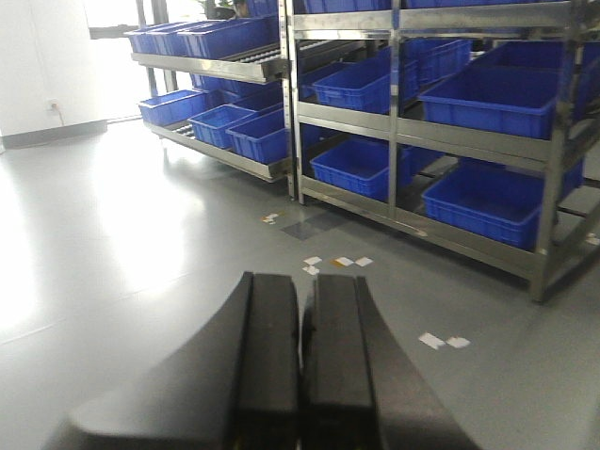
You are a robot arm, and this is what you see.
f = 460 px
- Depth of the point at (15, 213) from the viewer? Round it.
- 104 inches.
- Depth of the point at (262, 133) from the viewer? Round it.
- 111 inches.
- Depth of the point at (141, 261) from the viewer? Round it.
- 82 inches.
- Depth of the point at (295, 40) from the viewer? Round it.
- 84 inches.
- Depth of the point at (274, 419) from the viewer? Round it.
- 3 inches.
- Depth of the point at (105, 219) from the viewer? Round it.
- 98 inches.
